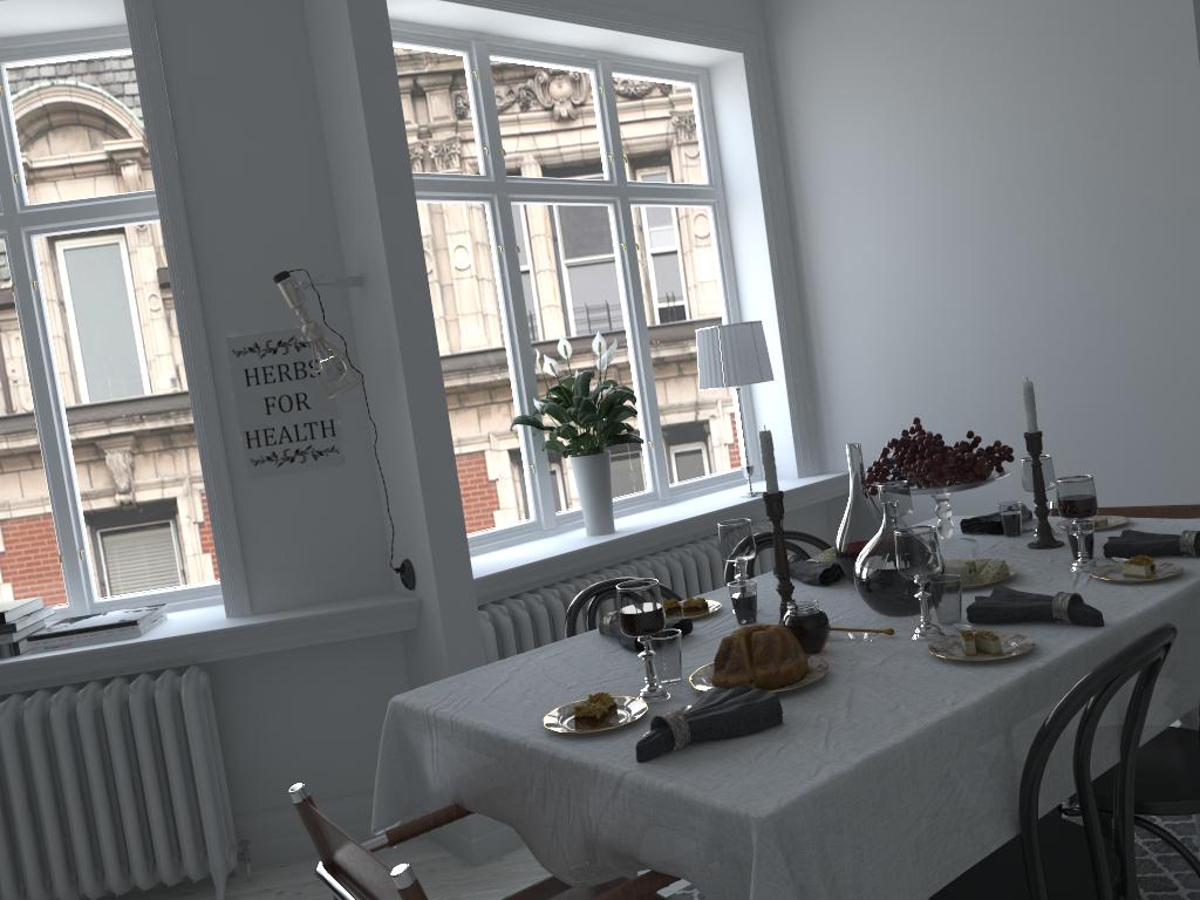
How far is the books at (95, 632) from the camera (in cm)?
340.2
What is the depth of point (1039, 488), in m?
2.80
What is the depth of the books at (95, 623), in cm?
341.0
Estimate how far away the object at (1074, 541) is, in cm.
248.6
